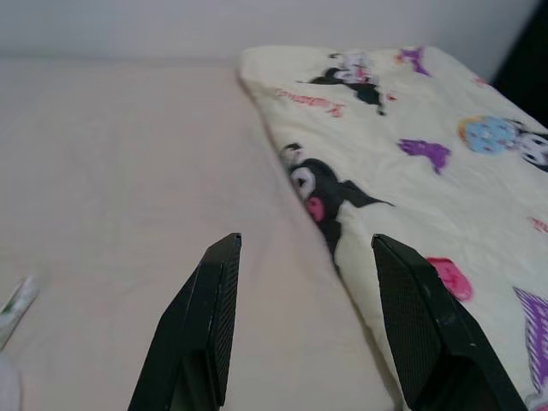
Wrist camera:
Question: Along the optical axis, what's the offset from the point at x=166, y=372 to the point at x=328, y=99 in cm? Roughly is fine.
Answer: 68

Question: Is the point at x=448, y=220 more than 25 cm from where the picture was taken? True or false?
Answer: true

Question: Now find how far the point at x=448, y=220 is from the point at x=111, y=169. Report lengths in cm. Roughly is fine.
Answer: 55

Question: Please tell me the depth of the point at x=266, y=68 as seen from the camera. Report lengths in cm. Roughly is fine.
Answer: 82

Question: depth from camera for the point at x=88, y=332
Report lengths in cm. Roughly is fine.
Answer: 39

Question: Measure how much further back the point at x=383, y=135 is relative to the point at x=111, y=169. Report lengths in cm. Roughly is fine.
Answer: 11

Question: Please estimate how far the point at x=166, y=372 lies from the point at x=328, y=99. Report lengths in cm. Roughly is fine.
Answer: 74

